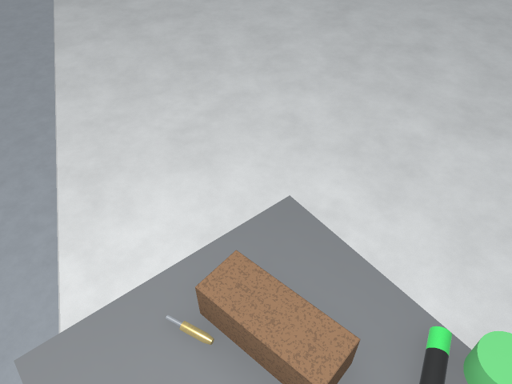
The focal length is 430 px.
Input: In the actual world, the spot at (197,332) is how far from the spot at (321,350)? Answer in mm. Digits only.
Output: 113
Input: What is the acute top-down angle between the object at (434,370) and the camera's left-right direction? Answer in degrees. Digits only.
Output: 65
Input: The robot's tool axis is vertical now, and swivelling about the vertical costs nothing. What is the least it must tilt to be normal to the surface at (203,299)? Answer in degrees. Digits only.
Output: 89
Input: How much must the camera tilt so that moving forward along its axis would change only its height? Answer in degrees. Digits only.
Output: 44
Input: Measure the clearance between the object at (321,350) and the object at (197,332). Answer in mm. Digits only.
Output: 10
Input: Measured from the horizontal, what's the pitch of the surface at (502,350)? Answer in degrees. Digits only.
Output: 0
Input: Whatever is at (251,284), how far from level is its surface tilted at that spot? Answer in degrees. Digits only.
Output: 0
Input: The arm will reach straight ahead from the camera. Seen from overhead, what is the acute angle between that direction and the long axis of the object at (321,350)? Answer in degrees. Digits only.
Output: 49
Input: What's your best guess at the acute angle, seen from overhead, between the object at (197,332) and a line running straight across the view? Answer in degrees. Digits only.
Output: 29
